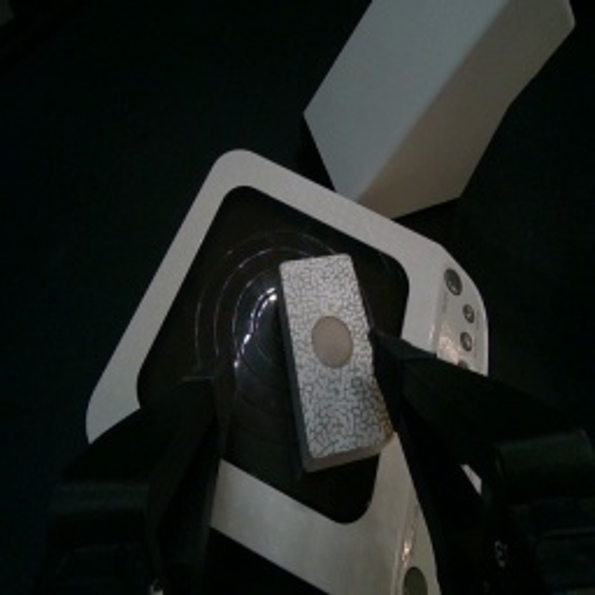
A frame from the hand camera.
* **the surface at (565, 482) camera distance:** 7 centimeters
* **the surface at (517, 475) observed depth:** 7 centimeters
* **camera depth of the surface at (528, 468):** 7 centimeters
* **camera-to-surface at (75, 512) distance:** 7 centimeters
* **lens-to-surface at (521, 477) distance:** 7 centimeters
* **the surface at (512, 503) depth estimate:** 7 centimeters
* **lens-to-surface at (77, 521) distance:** 7 centimeters
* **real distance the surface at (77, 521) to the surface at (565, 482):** 10 centimeters
